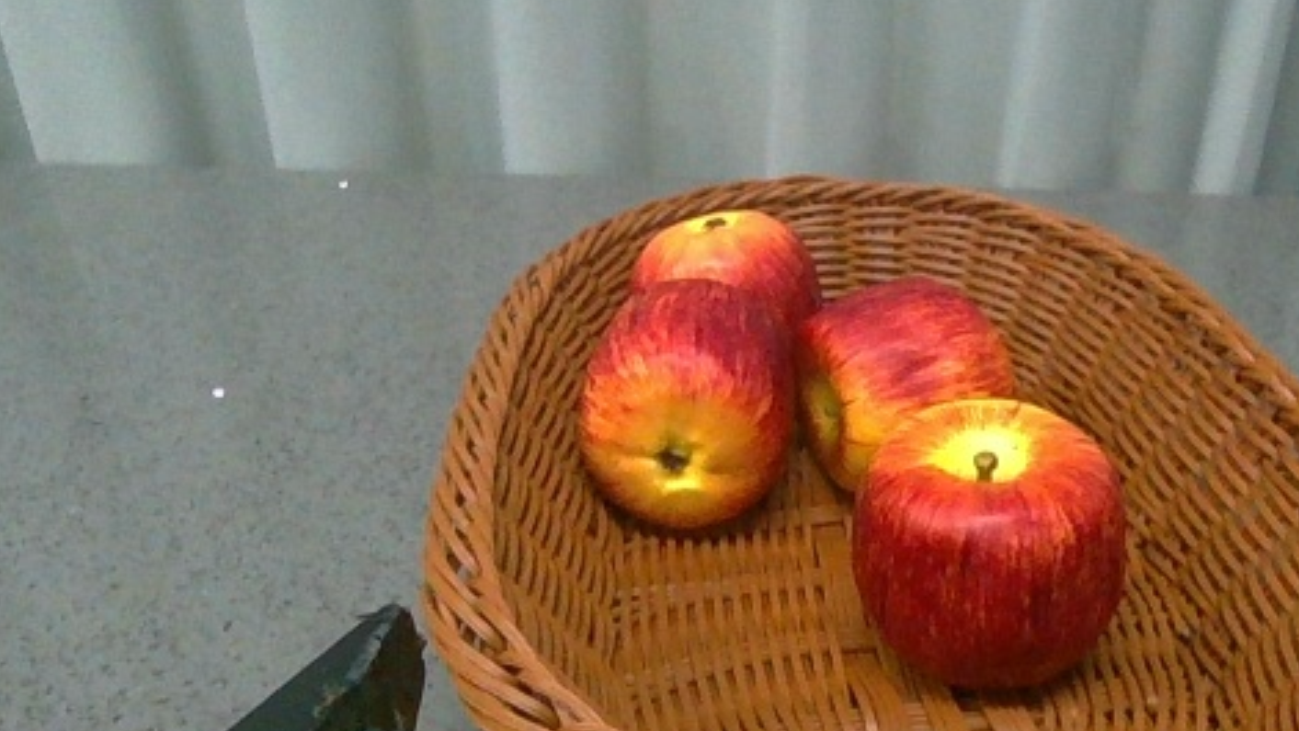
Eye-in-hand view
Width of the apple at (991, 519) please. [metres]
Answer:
0.064 m
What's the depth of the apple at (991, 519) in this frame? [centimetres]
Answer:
24.5 cm
